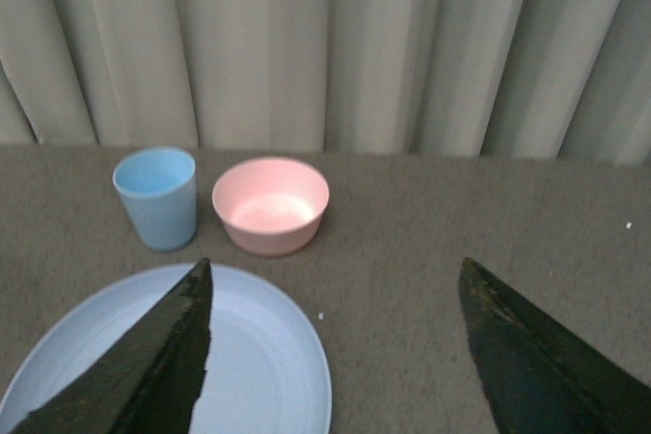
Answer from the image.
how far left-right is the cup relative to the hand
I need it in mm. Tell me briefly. It comes to 151 millimeters left.
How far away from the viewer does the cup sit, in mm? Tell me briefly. I'd estimate 463 millimeters.
